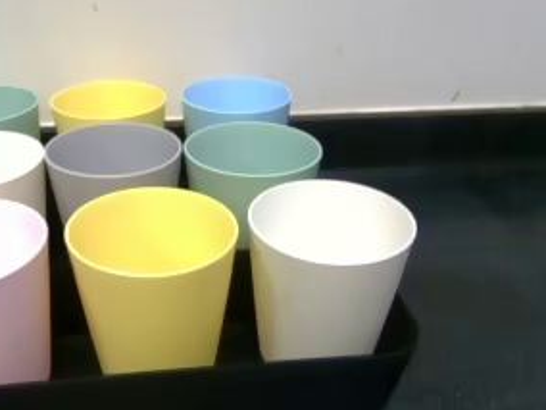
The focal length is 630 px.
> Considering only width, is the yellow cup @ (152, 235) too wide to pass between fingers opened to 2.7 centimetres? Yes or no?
yes
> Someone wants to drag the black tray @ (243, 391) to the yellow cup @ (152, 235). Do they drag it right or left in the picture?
left
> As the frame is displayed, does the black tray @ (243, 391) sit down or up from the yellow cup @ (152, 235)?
down
